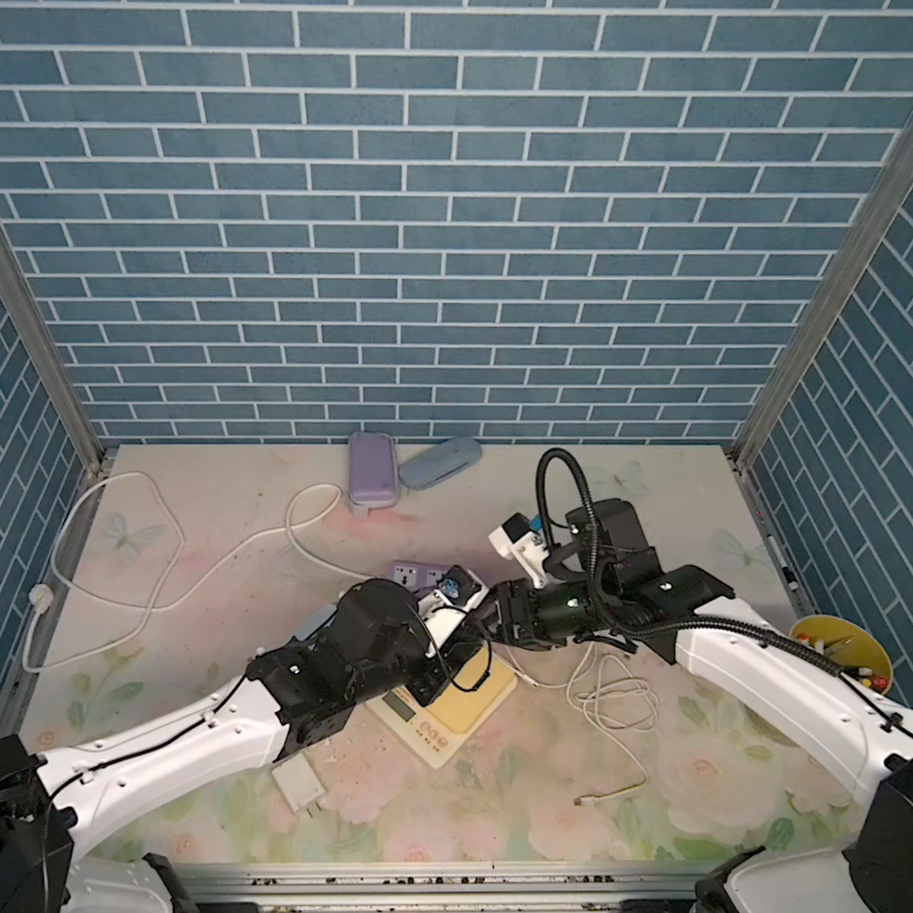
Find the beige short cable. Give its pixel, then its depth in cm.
(637, 786), 85.6 cm
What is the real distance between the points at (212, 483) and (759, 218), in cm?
92.2
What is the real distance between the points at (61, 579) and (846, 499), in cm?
119.2
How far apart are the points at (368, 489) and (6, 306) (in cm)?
60.3
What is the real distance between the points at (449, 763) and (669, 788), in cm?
28.0
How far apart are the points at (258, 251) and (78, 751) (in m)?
0.738
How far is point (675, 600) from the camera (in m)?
0.594
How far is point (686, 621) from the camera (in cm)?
57.4
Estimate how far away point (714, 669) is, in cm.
56.3
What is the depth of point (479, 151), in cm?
87.3
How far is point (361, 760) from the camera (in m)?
0.882
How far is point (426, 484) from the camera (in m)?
1.171
